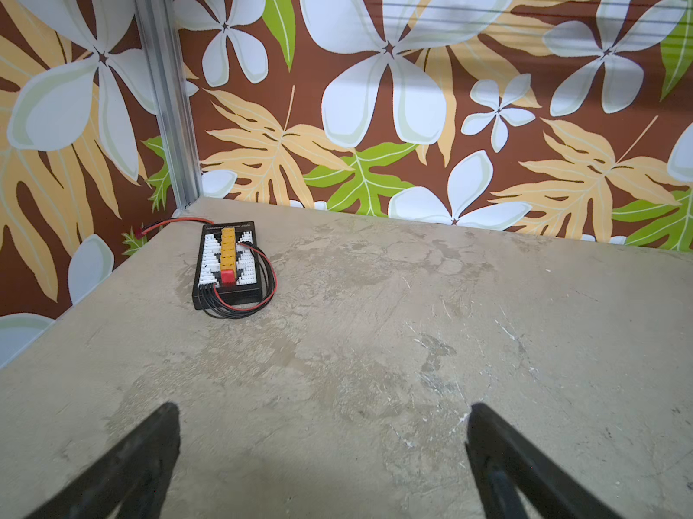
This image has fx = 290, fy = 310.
(1) So how far away from us is the spot at 142,233 in this picture?
[a] 405 mm [b] 2155 mm [c] 1235 mm [d] 708 mm
Solution: [a]
(2) Which sits closer to the camera, the spot at 43,343 or the spot at 510,487, in this frame?
[a] the spot at 510,487 [b] the spot at 43,343
Solution: [a]
(3) Quick sanity check: the spot at 289,243 more than 200 mm out from the camera?
[a] No [b] Yes
Solution: [b]
(4) How far is the spot at 13,198 from where the picture was taken?
[a] 504 mm [b] 724 mm [c] 351 mm [d] 244 mm
Solution: [d]
(5) what depth is the spot at 399,372 at
[a] 654 mm [b] 406 mm [c] 253 mm
Solution: [c]
(6) Estimate depth: the spot at 58,334.
[a] 757 mm [b] 426 mm [c] 239 mm [d] 134 mm
Solution: [c]
(7) Estimate the distance that separates the spot at 289,243 and the spot at 13,198.
[a] 597 mm [b] 275 mm
Solution: [b]
